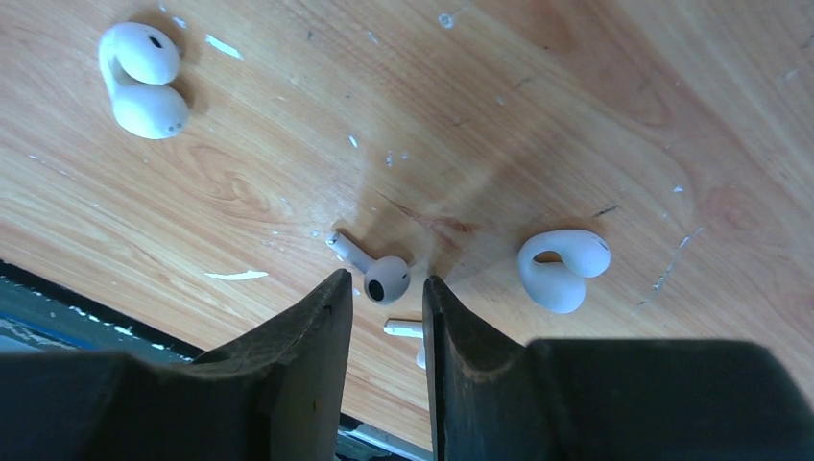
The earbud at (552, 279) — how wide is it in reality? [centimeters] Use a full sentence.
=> The estimated width of the earbud at (552, 279) is 2.0 cm.
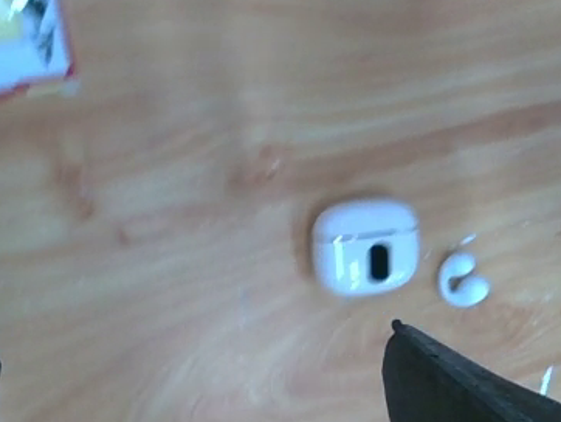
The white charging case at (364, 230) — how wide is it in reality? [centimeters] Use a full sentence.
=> The estimated width of the white charging case at (364, 230) is 5.3 cm.
